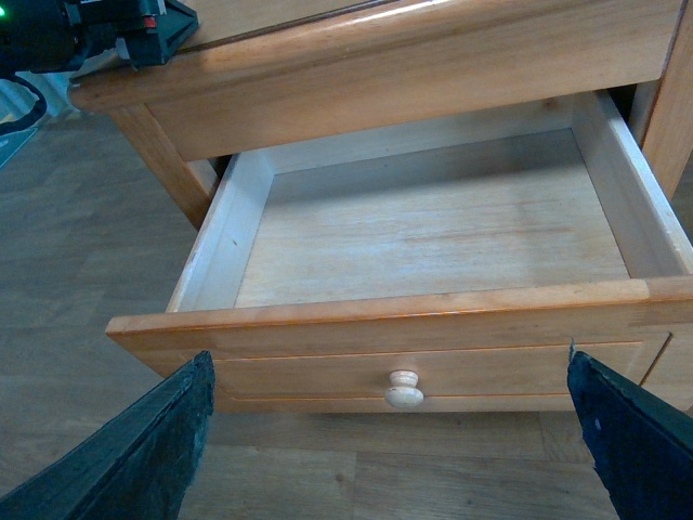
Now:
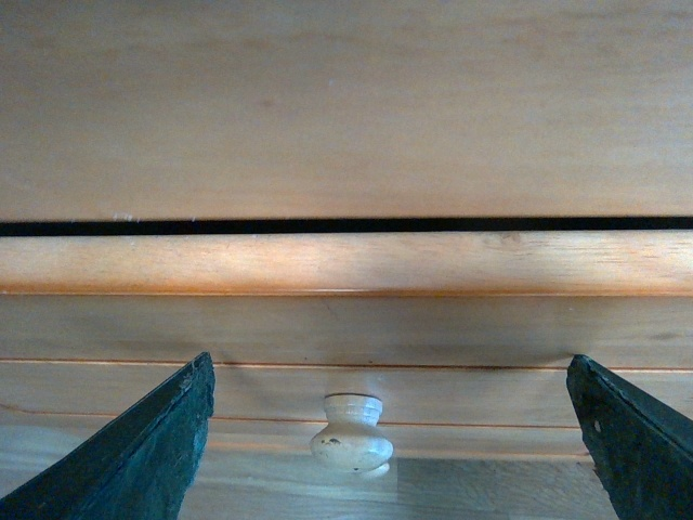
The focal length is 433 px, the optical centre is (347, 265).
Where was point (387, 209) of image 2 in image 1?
[404, 116]
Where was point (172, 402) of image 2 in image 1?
on the gripper
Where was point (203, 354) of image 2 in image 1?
on the gripper
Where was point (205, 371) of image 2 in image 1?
on the gripper
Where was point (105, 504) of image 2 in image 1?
on the gripper
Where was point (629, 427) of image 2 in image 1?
on the gripper
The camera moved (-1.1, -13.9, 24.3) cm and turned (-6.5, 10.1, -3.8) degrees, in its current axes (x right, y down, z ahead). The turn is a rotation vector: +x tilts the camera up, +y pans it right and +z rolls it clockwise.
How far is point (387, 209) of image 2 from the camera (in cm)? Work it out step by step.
In image 1: (404, 116)
Lens distortion: small
Corrected for the turn = (404, 116) rotated by (6.5, -10.1, 3.8) degrees = (340, 62)
Shift in y = 62 - 209 = -147 px
Pixels from centre = 62 - 265 = -203 px
Depth = (focal length × move down - pixels from centre × move ahead) / shift = (433 × (-13.9) - (-203) × 24.3) / (-147) = (-6018.7 - (-4932.9)) / (-147) = -1085.8 / (-147) = 7.4 cm
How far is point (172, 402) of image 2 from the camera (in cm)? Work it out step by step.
In image 1: it moves with the camera, so can't triangulate
Depth ≈ 7.9 cm
